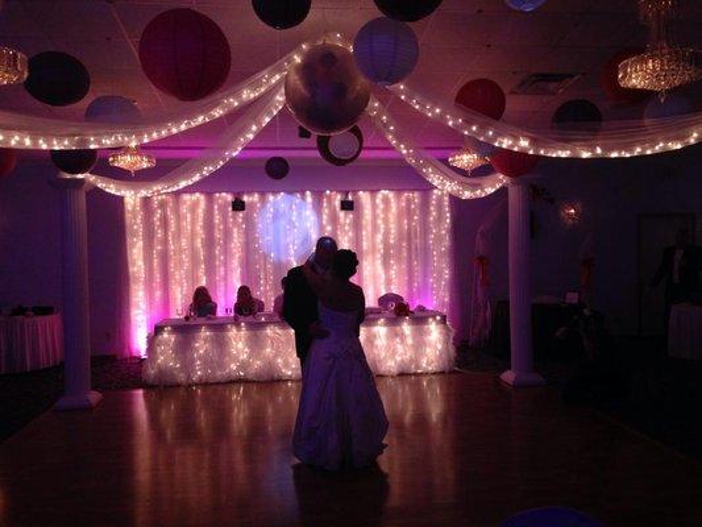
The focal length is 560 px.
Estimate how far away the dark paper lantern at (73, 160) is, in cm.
480.1
